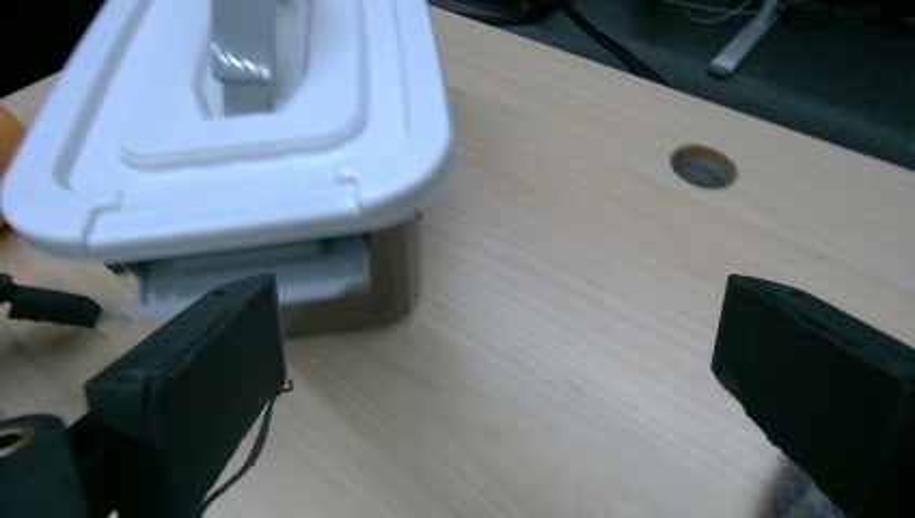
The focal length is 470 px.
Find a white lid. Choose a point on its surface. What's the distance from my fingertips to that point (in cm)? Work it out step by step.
Where the fingertips would meet: pixel (493, 295), depth ≈ 11.2 cm
White lid: pixel (149, 178), depth ≈ 18.5 cm
Ahead = object depth − fingertip depth = 18.5 − 11.2 = 7.3 cm
Right of the fingertips ≈ -13.1 cm
Down from the fingertips ≈ -4.1 cm
Straight-line distance = √(ahead² + right² + down²) = √(7.3² + (-13.1)² + (-4.1)²) = 15.5 cm
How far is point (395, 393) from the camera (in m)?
0.259
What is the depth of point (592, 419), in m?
0.248
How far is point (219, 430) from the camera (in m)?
0.067
